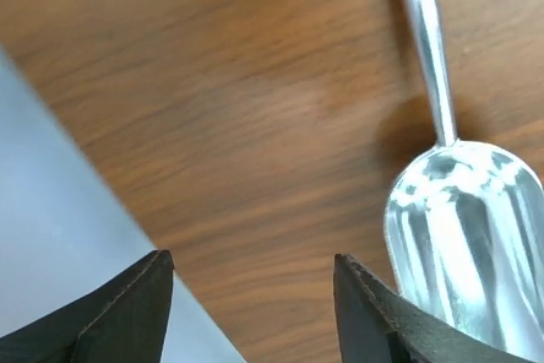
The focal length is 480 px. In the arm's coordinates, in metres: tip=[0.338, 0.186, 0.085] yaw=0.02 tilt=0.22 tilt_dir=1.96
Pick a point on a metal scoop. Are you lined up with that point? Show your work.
Metal scoop: at (473, 239)
Spot straight below the gripper: (270, 147)
Offset right in the picture ≈ 0.087 m
Offset up in the picture ≈ -0.030 m
Picture right, in the arm's axes = (cos(yaw), sin(yaw)) = (cos(0.02), sin(0.02)) = (1.000, 0.020)
Picture up, in the arm's axes = (-sin(yaw), cos(yaw)) = (-0.020, 1.000)
Move = offset right × picture right + offset up × picture up = 0.087 × (1.000, 0.020) + (-0.030) × (-0.020, 1.000) = (0.088, -0.028) m
New position = tip + move = (0.338, 0.186) + (0.088, -0.028) = (0.426, 0.158) m
Length of the move = √(0.088² + (-0.028)²) = 0.092 m
Lined up (within 0.02 m)? 0.092 ≥ 0.02, so no
